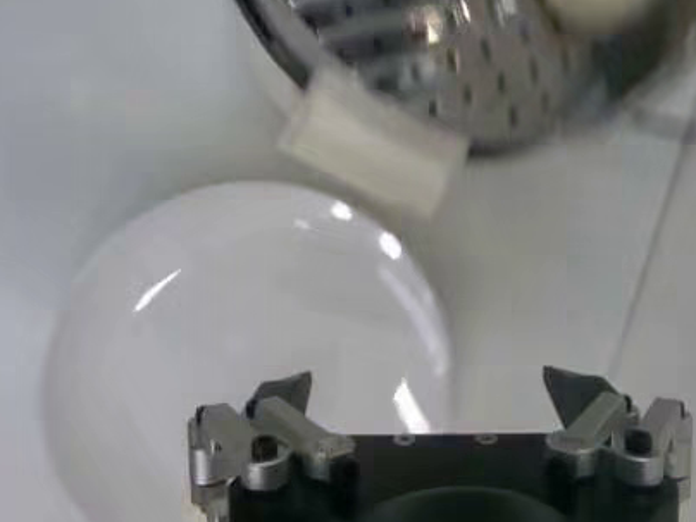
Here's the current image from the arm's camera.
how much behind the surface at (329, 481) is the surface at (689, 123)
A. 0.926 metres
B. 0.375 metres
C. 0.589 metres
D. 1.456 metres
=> B
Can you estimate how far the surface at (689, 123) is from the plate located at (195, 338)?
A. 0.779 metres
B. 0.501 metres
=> B
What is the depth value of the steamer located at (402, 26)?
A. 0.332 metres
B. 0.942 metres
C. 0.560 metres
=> A
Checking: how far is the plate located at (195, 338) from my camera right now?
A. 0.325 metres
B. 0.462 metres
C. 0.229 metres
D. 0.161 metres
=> B
